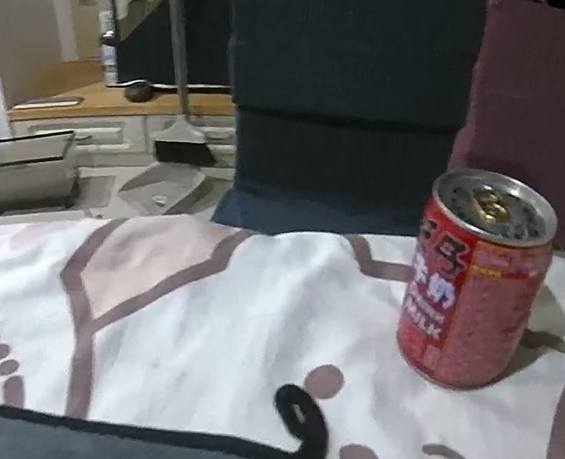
measured depth of the spot at pixel x=12, y=343: 271 millimetres
the spot at pixel x=124, y=279 camera depth: 315 millimetres
viewer distance to the spot at pixel x=55, y=30: 2147 millimetres
